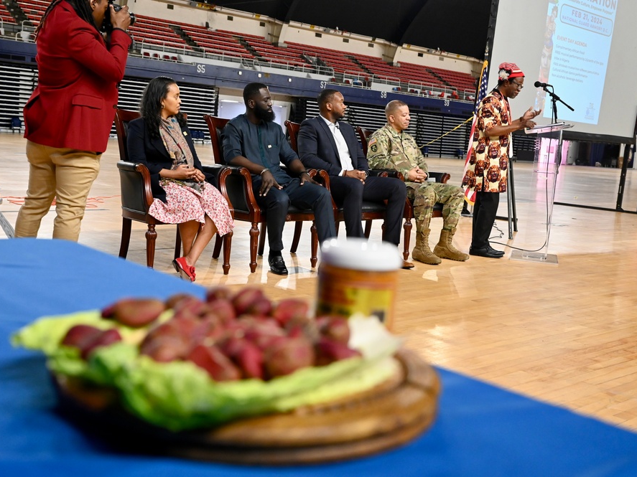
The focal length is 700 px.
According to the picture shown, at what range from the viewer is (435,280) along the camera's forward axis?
4.42 m

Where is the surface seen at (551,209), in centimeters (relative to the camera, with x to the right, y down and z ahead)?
(176, -22, 531)

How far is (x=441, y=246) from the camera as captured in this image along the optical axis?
17.3 ft

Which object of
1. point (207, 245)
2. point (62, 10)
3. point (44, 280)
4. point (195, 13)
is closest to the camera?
point (44, 280)

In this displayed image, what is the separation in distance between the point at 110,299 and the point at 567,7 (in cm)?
692

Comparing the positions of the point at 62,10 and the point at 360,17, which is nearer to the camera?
the point at 62,10

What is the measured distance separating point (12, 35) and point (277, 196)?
14752 mm

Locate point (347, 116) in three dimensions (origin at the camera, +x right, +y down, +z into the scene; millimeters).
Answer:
(938, -3994, 22837)

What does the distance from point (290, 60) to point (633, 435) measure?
22995 mm

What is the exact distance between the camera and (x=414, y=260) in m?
5.09

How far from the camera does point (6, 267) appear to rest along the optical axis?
119 cm

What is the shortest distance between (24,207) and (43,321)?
2.75m

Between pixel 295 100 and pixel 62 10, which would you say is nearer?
pixel 62 10

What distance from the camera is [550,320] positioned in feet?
11.7

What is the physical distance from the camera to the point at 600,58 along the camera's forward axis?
775 centimetres

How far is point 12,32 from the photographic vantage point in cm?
1646

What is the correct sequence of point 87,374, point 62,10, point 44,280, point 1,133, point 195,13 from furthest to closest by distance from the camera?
1. point 195,13
2. point 1,133
3. point 62,10
4. point 44,280
5. point 87,374

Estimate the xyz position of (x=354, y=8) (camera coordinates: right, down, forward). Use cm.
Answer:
(126, -810, 2461)

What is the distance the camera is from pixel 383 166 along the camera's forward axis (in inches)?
201

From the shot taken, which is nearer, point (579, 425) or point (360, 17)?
point (579, 425)

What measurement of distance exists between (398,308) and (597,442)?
296cm

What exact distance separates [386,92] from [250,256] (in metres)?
19.6

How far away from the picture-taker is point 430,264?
4.98m
